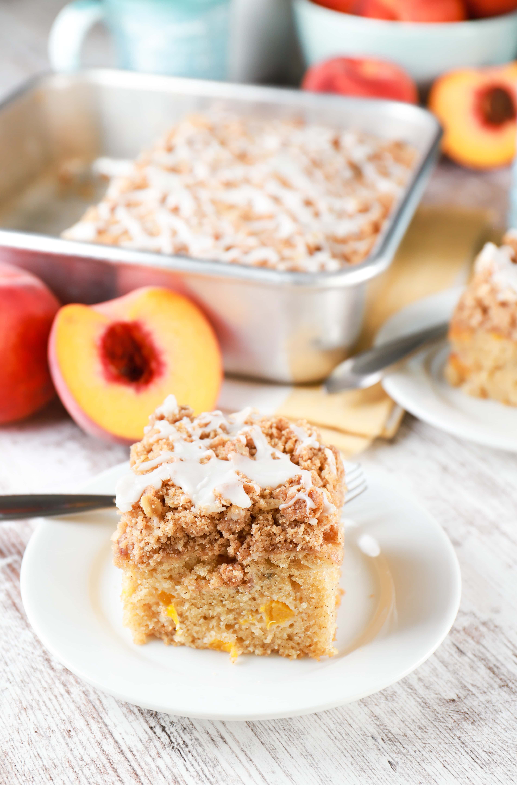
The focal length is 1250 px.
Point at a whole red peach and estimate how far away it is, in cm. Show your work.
Location: (361, 79)
Edge pixels: (306, 73), (416, 85)
Size in pixels = √((416 - 306)² + (85 - 73)²) = 111 px
Real size ≈ 6.9 cm
Depth = focal length × real size / size in pixels = 1250 × 6.9 / 111 = 77.7 cm
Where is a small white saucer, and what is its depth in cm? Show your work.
Location: (249, 687)
Edge pixels: (33, 624), (457, 605)
Size in pixels = √((457 - 33)² + (624 - 605)²) = 424 px
Real size ≈ 15.7 cm
Depth = focal length × real size / size in pixels = 1250 × 15.7 / 424 = 46.3 cm
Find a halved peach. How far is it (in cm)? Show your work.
Location: (133, 360)
Edge pixels: (52, 376), (216, 343)
Size in pixels = √((216 - 52)² + (376 - 343)²) = 167 px
Real size ≈ 7.6 cm
Depth = focal length × real size / size in pixels = 1250 × 7.6 / 167 = 56.9 cm
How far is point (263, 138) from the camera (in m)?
0.72
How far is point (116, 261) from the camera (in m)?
0.59
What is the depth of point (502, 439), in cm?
54.8
